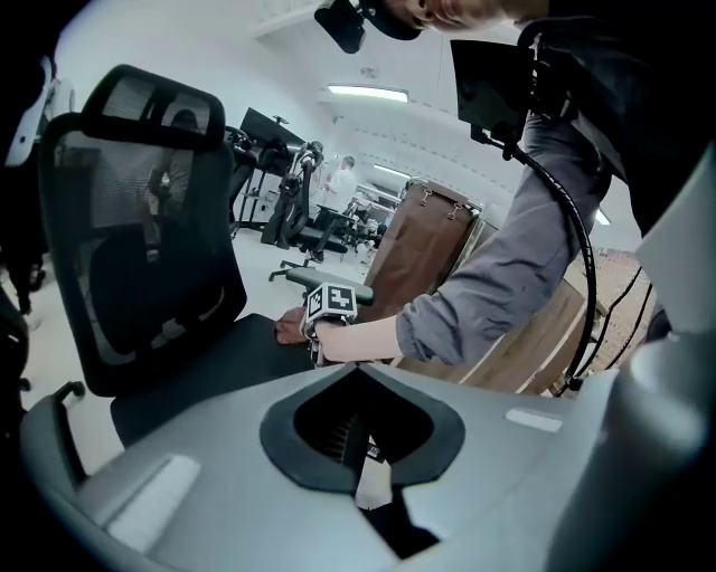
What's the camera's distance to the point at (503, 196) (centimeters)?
That's 295.1 centimeters.
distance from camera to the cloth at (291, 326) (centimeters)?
44.4 centimeters, roughly.
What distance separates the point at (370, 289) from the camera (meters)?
Somewhere near 0.448 meters.
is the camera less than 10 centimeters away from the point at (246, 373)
No
